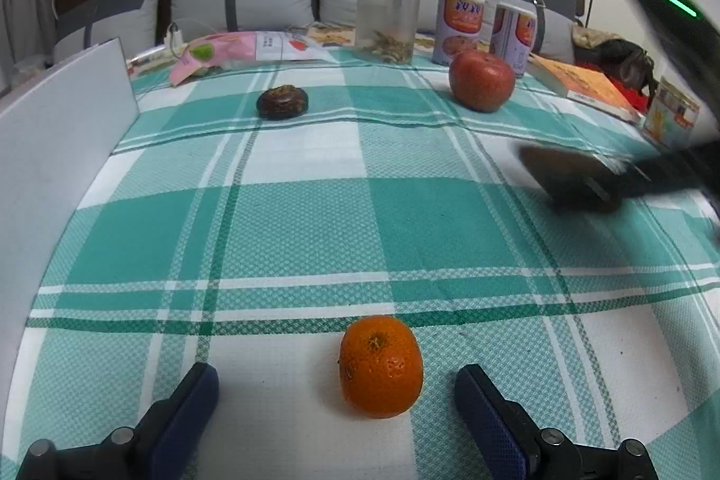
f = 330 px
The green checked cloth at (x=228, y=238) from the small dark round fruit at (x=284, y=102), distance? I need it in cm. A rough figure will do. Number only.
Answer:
14
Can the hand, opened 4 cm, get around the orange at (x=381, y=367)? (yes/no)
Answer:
Yes
